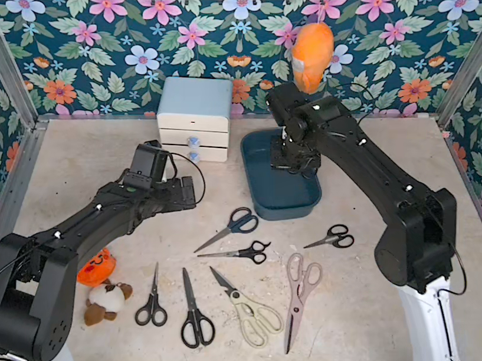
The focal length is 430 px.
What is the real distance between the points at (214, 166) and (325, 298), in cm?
42.5
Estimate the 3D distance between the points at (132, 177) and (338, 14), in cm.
64.3
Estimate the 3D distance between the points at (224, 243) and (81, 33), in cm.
61.5
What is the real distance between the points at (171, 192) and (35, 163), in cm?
47.1
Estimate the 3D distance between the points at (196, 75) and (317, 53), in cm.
33.9
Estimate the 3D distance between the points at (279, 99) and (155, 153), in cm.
24.1
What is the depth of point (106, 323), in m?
0.860
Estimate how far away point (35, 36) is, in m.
1.066
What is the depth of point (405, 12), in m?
1.021
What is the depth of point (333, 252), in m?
0.970
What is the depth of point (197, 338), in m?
0.845
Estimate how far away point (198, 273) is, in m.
0.936
